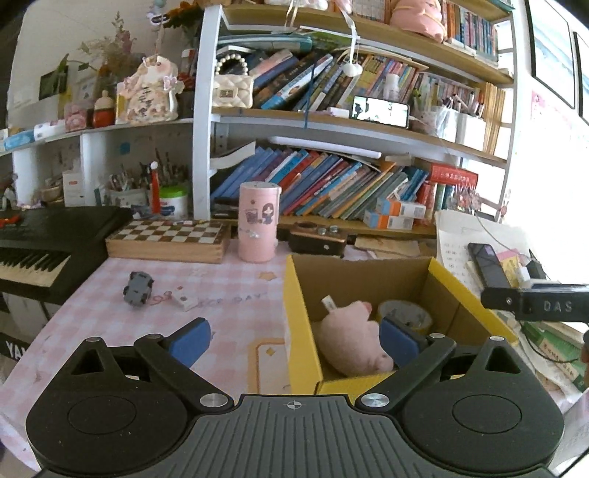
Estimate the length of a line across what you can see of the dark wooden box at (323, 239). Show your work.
True span ≈ 13.2 cm
Endpoints: (288, 236), (346, 242)
Apparent span = sqrt((346 - 288)^2 + (242 - 236)^2) = 58 px
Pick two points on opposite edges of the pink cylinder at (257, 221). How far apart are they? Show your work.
True span ≈ 8.2 cm
Endpoints: (238, 221), (278, 223)
Apparent span = sqrt((278 - 238)^2 + (223 - 221)^2) = 40 px
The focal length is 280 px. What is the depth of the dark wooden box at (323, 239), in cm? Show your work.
Distance = focal length * true span / apparent span = 280 * 13.2 / 58 = 63.7 cm
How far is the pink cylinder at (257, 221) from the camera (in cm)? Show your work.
Distance = focal length * true span / apparent span = 280 * 8.2 / 40 = 57.4 cm
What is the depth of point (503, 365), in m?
0.068
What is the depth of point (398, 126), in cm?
62.7
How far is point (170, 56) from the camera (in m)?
0.618
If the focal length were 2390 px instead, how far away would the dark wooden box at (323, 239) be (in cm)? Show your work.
Distance = focal length * true span / apparent span = 2390 * 13.2 / 58 = 543.9 cm
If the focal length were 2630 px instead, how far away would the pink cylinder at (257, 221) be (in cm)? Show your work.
Distance = focal length * true span / apparent span = 2630 * 8.2 / 40 = 539.1 cm
